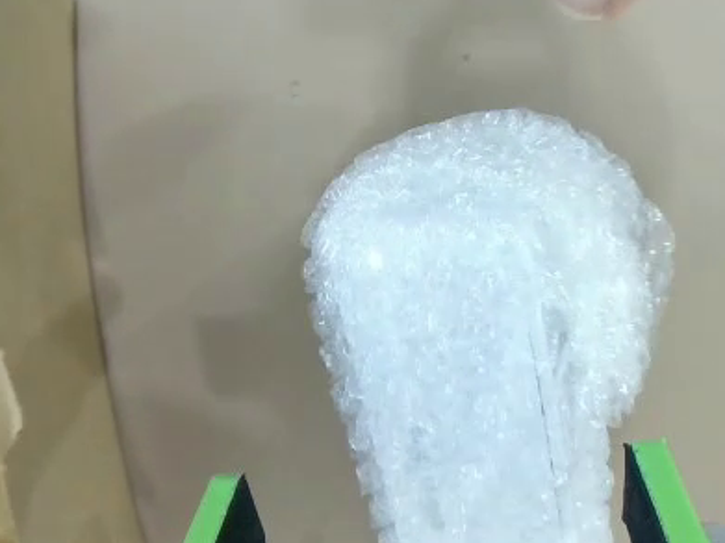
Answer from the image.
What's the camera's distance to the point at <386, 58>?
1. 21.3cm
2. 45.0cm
1.
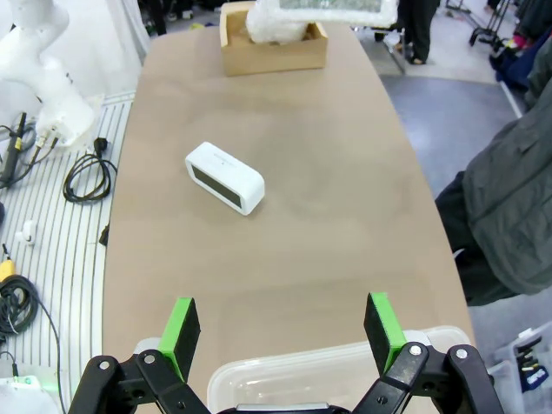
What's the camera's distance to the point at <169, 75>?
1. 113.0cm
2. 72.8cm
2.
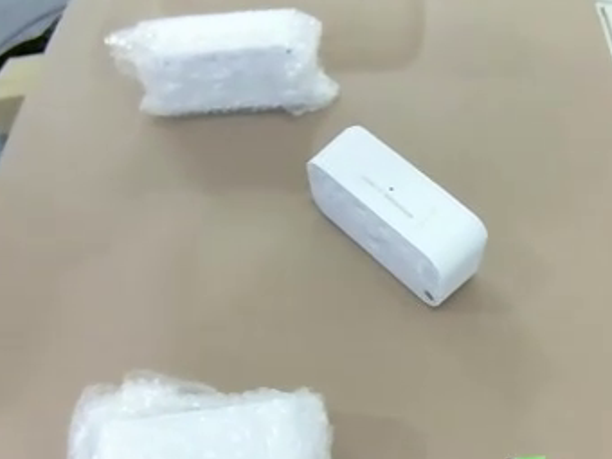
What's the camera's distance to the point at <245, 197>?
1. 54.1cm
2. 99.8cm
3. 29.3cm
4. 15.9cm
1.
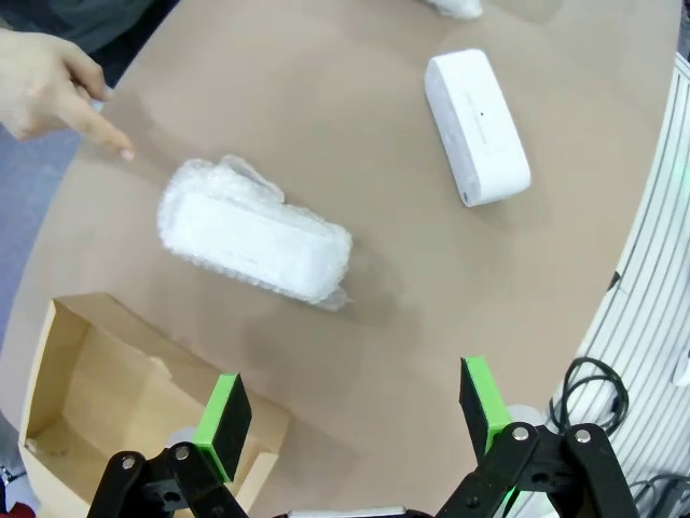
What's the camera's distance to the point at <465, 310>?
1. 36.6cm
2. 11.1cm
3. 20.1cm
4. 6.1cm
1.
